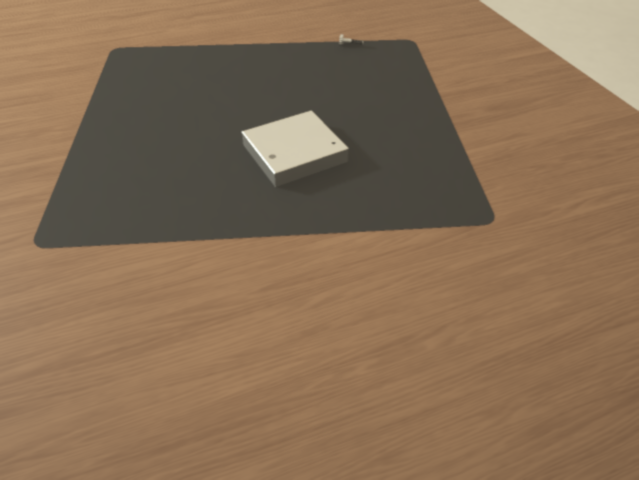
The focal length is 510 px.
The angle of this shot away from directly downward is 43°.
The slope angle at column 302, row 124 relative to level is 0°.
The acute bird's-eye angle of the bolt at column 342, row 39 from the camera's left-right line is 13°.
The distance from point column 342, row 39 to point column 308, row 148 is 27.0 cm.
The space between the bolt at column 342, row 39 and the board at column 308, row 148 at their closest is 19.4 cm.
